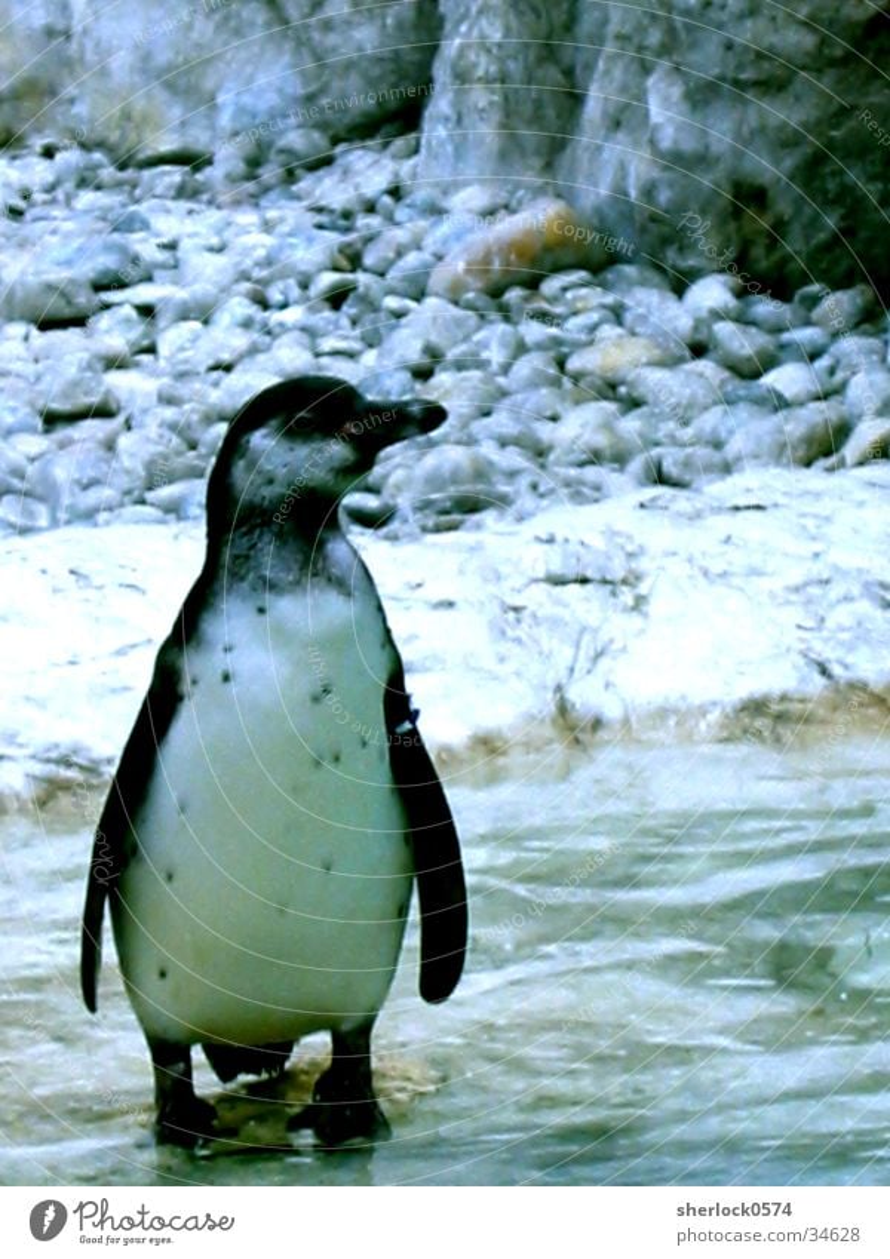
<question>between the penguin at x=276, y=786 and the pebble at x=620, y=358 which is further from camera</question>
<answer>The pebble, by depth.</answer>
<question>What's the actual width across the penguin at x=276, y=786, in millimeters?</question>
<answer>About 263 millimeters.</answer>
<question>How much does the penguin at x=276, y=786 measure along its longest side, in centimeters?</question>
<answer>About 61.6 centimeters.</answer>
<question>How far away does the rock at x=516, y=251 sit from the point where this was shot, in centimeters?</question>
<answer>Roughly 410.3 centimeters from the viewpoint.</answer>
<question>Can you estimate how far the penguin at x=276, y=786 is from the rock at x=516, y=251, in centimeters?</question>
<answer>roughly 161.5 centimeters</answer>
